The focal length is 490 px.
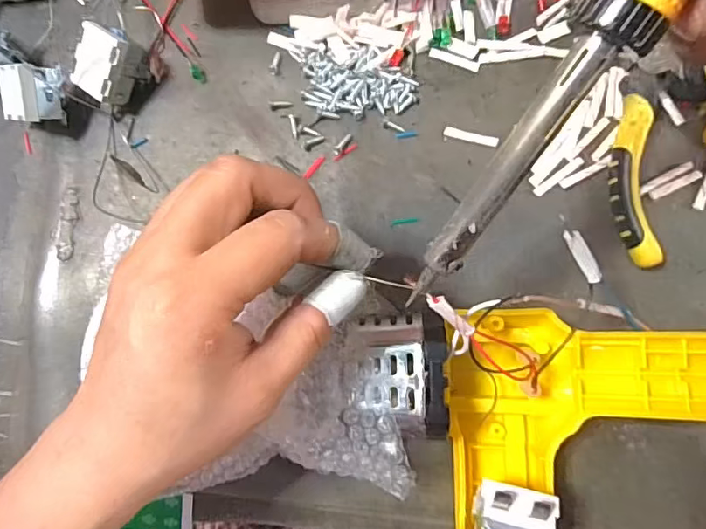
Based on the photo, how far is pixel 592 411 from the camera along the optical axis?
0.803 ft

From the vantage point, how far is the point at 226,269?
0.14 m

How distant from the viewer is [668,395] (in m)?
0.24

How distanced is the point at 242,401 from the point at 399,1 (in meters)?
0.24

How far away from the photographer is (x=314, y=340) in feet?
0.56

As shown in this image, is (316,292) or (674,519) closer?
(316,292)

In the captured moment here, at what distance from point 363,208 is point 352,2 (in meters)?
0.11

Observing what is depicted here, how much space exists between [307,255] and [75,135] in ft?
0.70

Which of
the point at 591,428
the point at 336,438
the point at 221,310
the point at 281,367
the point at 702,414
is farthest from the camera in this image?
the point at 591,428

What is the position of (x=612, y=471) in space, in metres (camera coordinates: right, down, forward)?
(0.127, 0.104, 0.269)

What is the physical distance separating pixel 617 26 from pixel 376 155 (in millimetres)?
146

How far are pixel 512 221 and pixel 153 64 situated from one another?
0.23m

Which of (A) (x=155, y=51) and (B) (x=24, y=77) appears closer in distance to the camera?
(B) (x=24, y=77)

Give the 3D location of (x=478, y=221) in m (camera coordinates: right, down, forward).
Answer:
(0.042, -0.015, 0.181)

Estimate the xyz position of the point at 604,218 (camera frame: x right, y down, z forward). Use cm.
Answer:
(12.5, -2.3, 27.8)

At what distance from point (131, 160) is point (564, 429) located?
26.8 centimetres

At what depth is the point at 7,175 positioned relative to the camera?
0.929ft

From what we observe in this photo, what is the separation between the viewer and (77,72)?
26.8 centimetres

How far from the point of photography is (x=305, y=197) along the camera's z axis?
0.18m

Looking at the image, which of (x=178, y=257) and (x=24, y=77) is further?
(x=24, y=77)

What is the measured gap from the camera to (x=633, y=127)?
274 millimetres

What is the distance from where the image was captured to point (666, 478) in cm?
27.2

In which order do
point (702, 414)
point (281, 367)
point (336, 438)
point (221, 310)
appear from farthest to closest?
point (702, 414) → point (336, 438) → point (281, 367) → point (221, 310)
